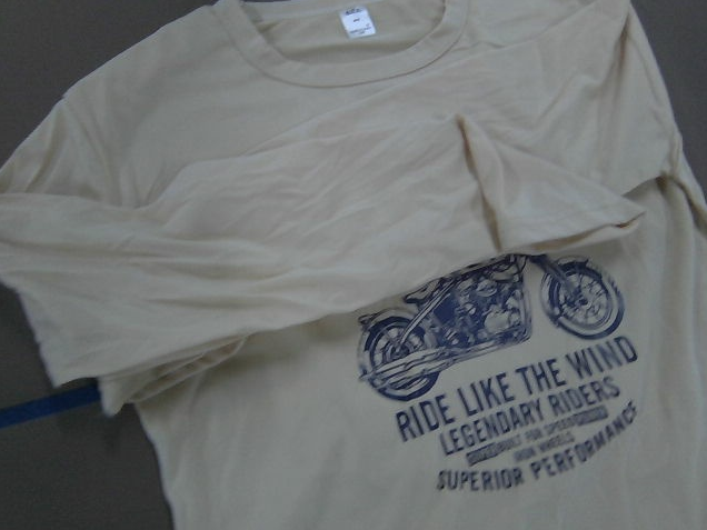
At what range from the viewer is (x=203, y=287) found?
30.3 cm

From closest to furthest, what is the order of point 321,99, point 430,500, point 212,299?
1. point 430,500
2. point 212,299
3. point 321,99

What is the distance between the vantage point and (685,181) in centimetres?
36.1

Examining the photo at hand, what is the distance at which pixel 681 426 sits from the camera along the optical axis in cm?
31.1

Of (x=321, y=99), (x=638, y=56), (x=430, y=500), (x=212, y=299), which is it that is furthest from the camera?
(x=638, y=56)

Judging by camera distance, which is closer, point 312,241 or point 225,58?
point 312,241

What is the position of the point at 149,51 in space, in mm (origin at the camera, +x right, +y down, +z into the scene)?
(-138, -144, 350)

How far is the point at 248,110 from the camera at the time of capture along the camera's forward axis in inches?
13.61

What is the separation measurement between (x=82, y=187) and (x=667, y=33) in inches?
17.23

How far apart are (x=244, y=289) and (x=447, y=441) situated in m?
0.145

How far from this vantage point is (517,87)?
37.1 cm

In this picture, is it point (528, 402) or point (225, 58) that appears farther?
point (225, 58)

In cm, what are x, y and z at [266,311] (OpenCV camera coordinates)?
(-5.1, 2.7, 30.1)

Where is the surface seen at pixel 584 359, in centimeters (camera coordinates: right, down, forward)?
(14.0, 5.7, 31.4)

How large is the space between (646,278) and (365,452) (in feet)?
0.704

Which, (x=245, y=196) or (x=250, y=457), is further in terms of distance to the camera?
(x=245, y=196)

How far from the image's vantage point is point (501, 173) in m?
0.349

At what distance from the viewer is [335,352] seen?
302 millimetres

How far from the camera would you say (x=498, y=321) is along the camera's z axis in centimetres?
31.7

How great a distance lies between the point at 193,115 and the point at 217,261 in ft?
0.339

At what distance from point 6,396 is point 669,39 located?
0.511 meters

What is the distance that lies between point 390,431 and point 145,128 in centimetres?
24.3

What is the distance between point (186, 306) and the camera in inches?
11.63
